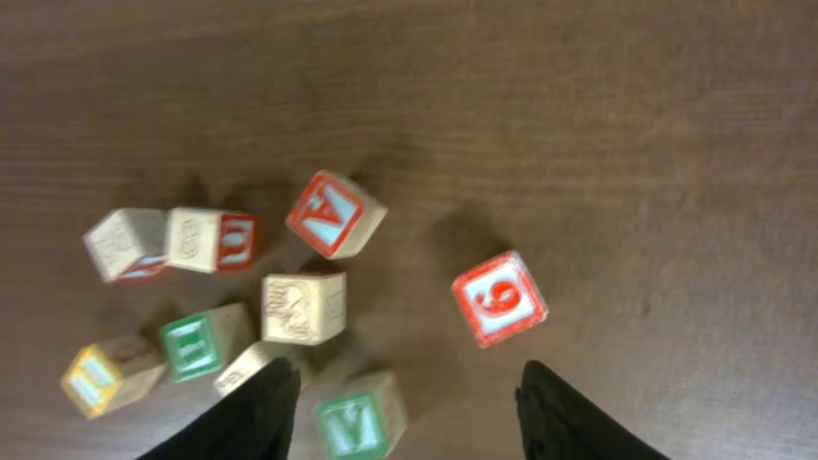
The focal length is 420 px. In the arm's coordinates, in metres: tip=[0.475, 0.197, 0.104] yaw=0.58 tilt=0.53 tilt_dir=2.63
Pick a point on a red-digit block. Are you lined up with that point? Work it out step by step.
Red-digit block: pixel (504, 307)
Spot straight below the gripper: (465, 308)
Error right in the image ≈ 0.019 m
Error up in the image ≈ 0.005 m
Image right, in the arm's axes = (cos(yaw), sin(yaw)) = (cos(0.58), sin(0.58)) = (0.836, 0.548)
Image up, in the arm's axes = (-sin(yaw), cos(yaw)) = (-0.548, 0.836)
Move = error right * image right + error up * image up = 0.019 * (0.836, 0.548) + 0.005 * (-0.548, 0.836) = (0.013, 0.015) m
Goal = tip + move = (0.475, 0.197) + (0.013, 0.015) = (0.488, 0.212) m
Length of the move = sqrt(0.013^2 + 0.015^2) = 0.01985 m
Lined up (within 0.02 m)? 0.01985 < 0.02, so yes
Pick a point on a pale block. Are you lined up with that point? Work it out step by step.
Pale block: pixel (302, 298)
Spot straight below the gripper: (465, 308)
Error right in the image ≈ -0.072 m
Error up in the image ≈ 0.004 m
Image right, in the arm's axes = (cos(yaw), sin(yaw)) = (cos(0.58), sin(0.58)) = (0.836, 0.548)
Image up, in the arm's axes = (-sin(yaw), cos(yaw)) = (-0.548, 0.836)
Move = error right * image right + error up * image up = -0.072 * (0.836, 0.548) + 0.004 * (-0.548, 0.836) = (-0.062, -0.036) m
Goal = tip + move = (0.475, 0.197) + (-0.062, -0.036) = (0.413, 0.161) m
Length of the move = sqrt((-0.062)^2 + (-0.036)^2) = 0.072 m
Lined up (within 0.02 m)? 0.072 >= 0.02, so no
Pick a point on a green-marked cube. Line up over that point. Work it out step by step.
Green-marked cube: pixel (362, 419)
Spot straight below the gripper: (465, 308)
Error right in the image ≈ -0.042 m
Error up in the image ≈ -0.048 m
Image right, in the arm's axes = (cos(yaw), sin(yaw)) = (cos(0.58), sin(0.58)) = (0.836, 0.548)
Image up, in the arm's axes = (-sin(yaw), cos(yaw)) = (-0.548, 0.836)
Move = error right * image right + error up * image up = -0.042 * (0.836, 0.548) + (-0.048) * (-0.548, 0.836) = (-0.009, -0.063) m
Goal = tip + move = (0.475, 0.197) + (-0.009, -0.063) = (0.466, 0.134) m
Length of the move = sqrt((-0.009)^2 + (-0.063)^2) = 0.064 m
Lined up before the move (within 0.02 m)? 0.064 >= 0.02, so no
